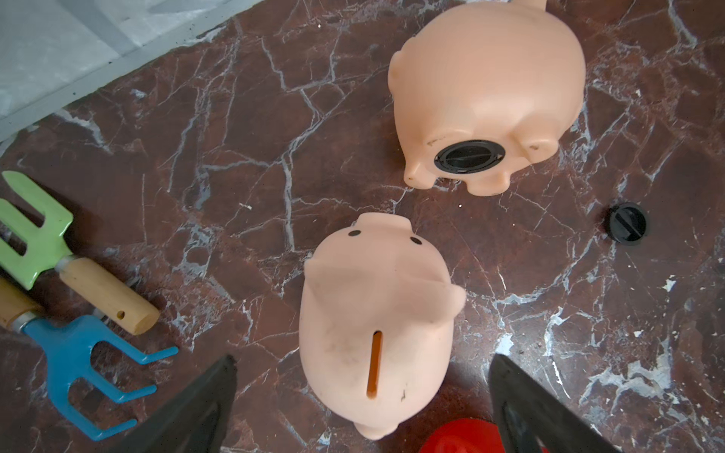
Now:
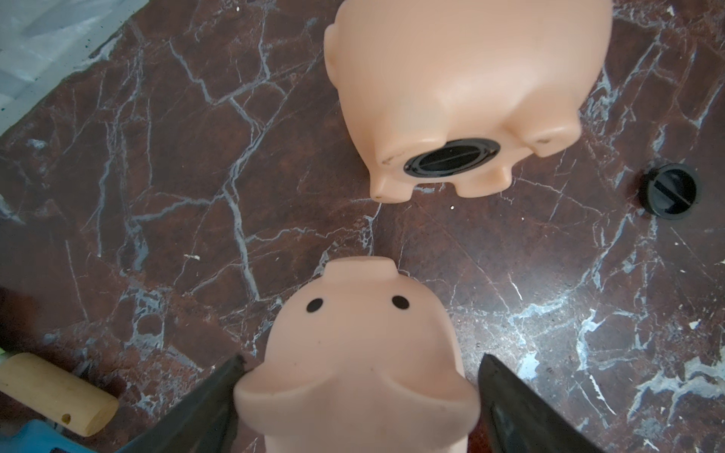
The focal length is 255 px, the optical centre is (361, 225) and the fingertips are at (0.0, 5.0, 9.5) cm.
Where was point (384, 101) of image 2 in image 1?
[437, 101]
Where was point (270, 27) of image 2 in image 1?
[341, 44]
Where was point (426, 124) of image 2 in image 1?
[462, 121]
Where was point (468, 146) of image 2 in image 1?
[484, 148]
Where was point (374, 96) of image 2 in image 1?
[429, 100]
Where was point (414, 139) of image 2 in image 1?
[453, 128]
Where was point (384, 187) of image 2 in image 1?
[416, 170]
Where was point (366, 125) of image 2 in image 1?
[417, 119]
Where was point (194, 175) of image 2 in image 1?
[260, 142]
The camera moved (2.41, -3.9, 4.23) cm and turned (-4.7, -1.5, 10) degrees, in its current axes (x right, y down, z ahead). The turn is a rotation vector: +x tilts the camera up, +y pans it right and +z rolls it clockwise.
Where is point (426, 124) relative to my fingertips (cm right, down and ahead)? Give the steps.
Same point in image 1: (462, 121)
Lens distortion: small, but non-square pixels can throw off triangulation
Depth ≈ 8.7 cm
Right of the camera ≈ 2.2 cm
Down from the camera ≈ -3.2 cm
From the fingertips = (right, down, depth) - fingertips = (2.2, -3.2, 8.7) - (0.0, 5.0, 9.5) = (2.2, -8.2, -0.8) cm
Is that point where the fingertips would close? no
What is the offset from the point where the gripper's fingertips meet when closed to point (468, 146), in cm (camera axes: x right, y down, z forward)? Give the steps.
Same point in image 1: (484, 148)
Lens distortion: small
With the camera's turn undone = (484, 148) rotated by (4.7, 1.5, -10) degrees = (479, 101)
Parallax in y = 101 - 146 = -45 px
Pixels from centre = 101 - 225 = -124 px
Depth = (focal length × move down - pixels from centre × move ahead) / parallax = (255 × (-3.9) - (-124) × 4.23) / (-45) = (-994.5 - (-524.52)) / (-45) = -469.98 / (-45) = 10.4 cm
Right of the camera ≈ 4.4 cm
Down from the camera ≈ -3.0 cm
From the fingertips = (right, down, depth) - fingertips = (4.4, -3.0, 10.4) - (0.0, 5.0, 9.5) = (4.4, -8.0, 0.9) cm
Is that point where the fingertips would close? no
